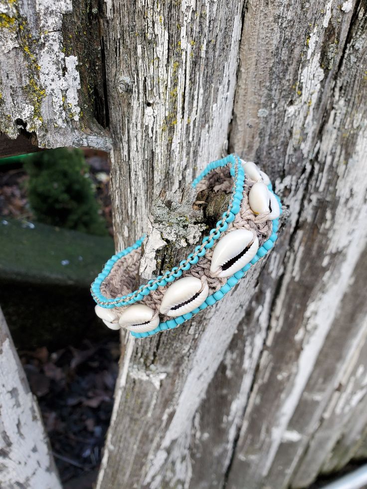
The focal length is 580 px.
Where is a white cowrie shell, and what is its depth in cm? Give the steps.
Pixel: (234, 252)
Opposite edges: (212, 272), (253, 234)
Size in the image = sqrt((253 - 212)^2 + (272 - 234)^2) = 56 px
Real size ≈ 1.7 cm
Depth = focal length * real size / size in the image = 580 * 1.7 / 56 = 17.6 cm
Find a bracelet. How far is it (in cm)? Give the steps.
Pixel: (198, 265)
Opposite edges: (111, 328), (272, 189)
Size in the image = sqrt((272 - 111)^2 + (328 - 189)^2) = 213 px
Real size ≈ 6.6 cm
Depth = focal length * real size / size in the image = 580 * 6.6 / 213 = 18.0 cm
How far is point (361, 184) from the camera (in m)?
0.215
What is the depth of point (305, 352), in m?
0.266
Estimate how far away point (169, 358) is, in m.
0.213
